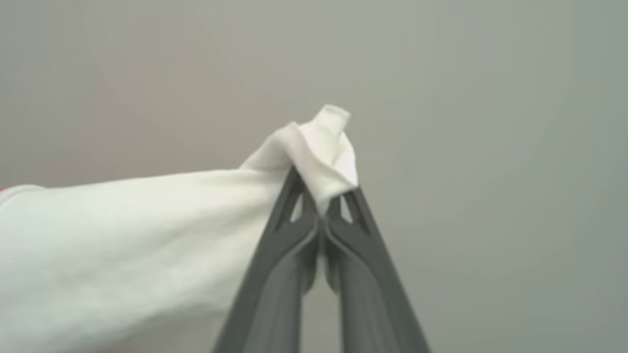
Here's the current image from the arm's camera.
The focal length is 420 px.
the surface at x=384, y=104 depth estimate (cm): 33.9
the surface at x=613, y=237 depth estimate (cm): 38.6
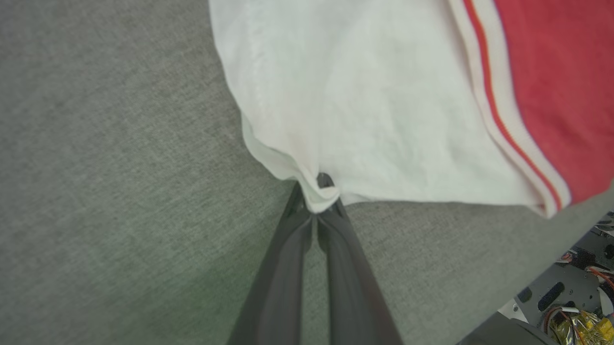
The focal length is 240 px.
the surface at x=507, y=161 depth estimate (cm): 10.0
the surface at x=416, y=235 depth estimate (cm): 10.9
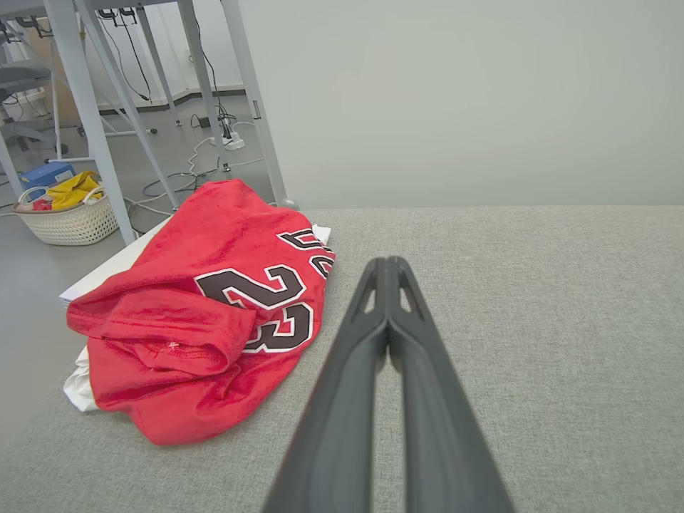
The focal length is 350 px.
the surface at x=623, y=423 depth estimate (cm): 20.4
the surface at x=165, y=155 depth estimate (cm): 192.0
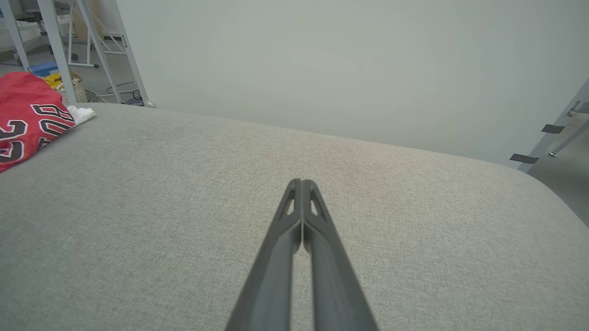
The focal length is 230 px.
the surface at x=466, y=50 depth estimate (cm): 47.5
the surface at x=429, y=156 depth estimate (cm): 41.6
